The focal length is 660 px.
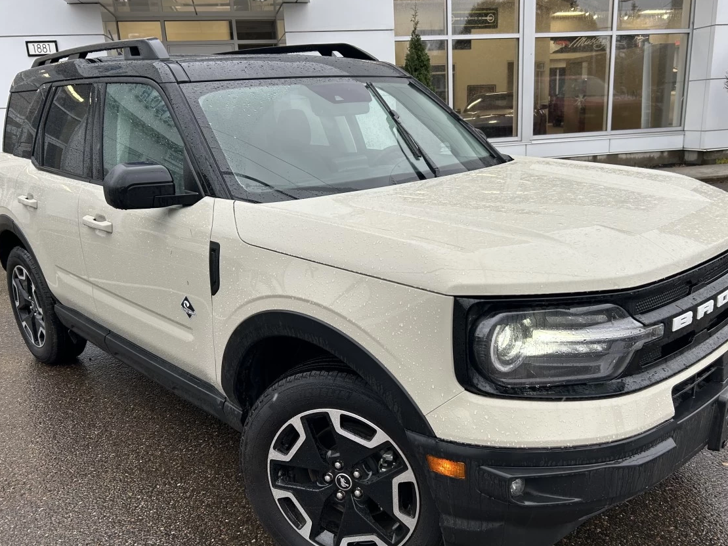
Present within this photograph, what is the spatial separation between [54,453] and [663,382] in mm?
2873

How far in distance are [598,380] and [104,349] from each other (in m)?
2.58

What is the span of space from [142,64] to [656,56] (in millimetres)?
12334

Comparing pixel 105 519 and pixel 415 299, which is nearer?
pixel 415 299

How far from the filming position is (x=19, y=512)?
2.83 m

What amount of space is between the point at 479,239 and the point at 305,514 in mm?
1151

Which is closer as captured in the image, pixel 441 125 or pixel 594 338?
pixel 594 338

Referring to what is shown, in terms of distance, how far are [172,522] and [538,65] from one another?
455 inches

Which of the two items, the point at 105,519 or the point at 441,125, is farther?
the point at 441,125

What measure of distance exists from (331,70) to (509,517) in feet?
7.26

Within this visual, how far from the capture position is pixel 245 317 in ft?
7.58

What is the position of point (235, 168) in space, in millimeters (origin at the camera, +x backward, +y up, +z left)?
(-2514, 395, 483)

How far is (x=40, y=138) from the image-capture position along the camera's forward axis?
3.87 meters

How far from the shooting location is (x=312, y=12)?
10500 mm

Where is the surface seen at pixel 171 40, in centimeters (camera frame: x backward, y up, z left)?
(-1109, 385, 319)

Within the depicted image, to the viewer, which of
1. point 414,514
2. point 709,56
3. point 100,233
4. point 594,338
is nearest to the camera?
point 594,338

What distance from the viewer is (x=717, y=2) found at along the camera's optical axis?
38.3 feet

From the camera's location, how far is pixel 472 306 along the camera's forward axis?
1.72 meters

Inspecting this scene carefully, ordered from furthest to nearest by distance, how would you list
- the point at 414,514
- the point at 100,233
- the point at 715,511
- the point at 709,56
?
1. the point at 709,56
2. the point at 100,233
3. the point at 715,511
4. the point at 414,514

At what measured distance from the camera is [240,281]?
231 centimetres

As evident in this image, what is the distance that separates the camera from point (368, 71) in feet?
10.9

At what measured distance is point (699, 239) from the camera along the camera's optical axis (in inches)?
78.7

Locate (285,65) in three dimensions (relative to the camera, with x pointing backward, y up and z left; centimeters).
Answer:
(-303, 94, 36)
